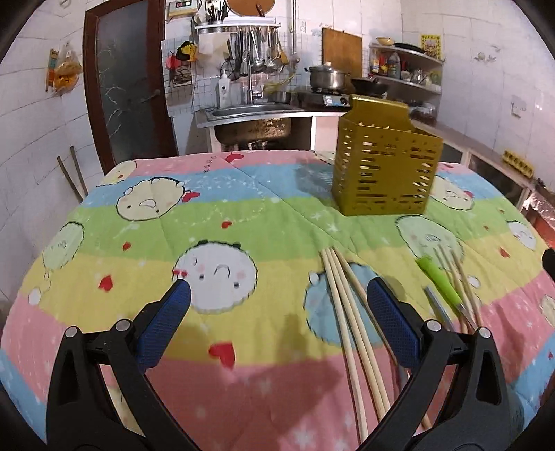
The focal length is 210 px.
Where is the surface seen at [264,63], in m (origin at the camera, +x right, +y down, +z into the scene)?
(-0.089, -1.101, 1.205)

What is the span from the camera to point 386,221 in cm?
28.2

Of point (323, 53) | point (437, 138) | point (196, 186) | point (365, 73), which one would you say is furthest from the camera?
point (365, 73)

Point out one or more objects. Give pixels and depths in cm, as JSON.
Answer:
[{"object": "green-handled fork", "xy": [441, 281], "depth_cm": 18.5}, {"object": "pot", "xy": [328, 78], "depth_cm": 113.6}, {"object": "yellow slotted utensil holder", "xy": [385, 167], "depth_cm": 25.6}, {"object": "striped cartoon cloth", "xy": [208, 215], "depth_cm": 29.6}, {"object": "dark door", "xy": [125, 83], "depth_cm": 98.6}, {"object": "steel sink", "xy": [250, 115], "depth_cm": 97.6}]

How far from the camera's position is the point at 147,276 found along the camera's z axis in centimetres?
20.5

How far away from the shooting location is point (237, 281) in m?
0.210

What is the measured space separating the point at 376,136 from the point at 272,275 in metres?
0.207

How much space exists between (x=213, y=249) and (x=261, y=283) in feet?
0.248

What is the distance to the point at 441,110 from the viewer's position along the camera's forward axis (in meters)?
1.413

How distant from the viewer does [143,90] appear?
3.539 feet

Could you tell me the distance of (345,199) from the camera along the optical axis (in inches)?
11.44

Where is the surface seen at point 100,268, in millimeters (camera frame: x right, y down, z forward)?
(-230, 62, 202)

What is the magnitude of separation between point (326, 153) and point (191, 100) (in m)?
1.277

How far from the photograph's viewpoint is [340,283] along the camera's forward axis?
0.663 ft

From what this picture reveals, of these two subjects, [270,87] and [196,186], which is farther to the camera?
[270,87]

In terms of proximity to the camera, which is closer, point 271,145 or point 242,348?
point 242,348

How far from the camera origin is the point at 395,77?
1.439 metres

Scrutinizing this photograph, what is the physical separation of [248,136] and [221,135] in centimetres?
15.3
